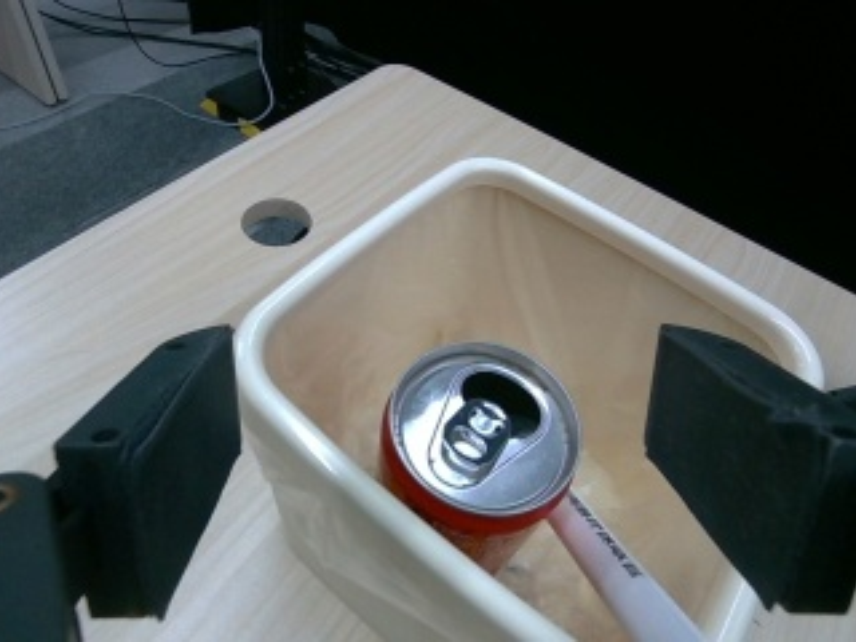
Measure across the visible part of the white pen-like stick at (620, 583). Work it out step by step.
Actual span: about 1.3 cm
Edges: (604, 600), (639, 567)
Span in pixels = sqrt((639 - 604)^2 + (600 - 567)^2) = 48 px
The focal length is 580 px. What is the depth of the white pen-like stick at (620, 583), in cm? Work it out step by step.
Distance from the camera = focal length * actual span / span in pixels = 580 * 1.3 / 48 = 15.7 cm
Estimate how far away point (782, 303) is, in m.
0.429
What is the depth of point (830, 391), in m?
0.361
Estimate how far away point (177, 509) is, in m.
0.075
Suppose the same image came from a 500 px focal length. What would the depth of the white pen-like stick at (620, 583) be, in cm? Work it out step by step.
Distance from the camera = focal length * actual span / span in pixels = 500 * 1.3 / 48 = 13.5 cm
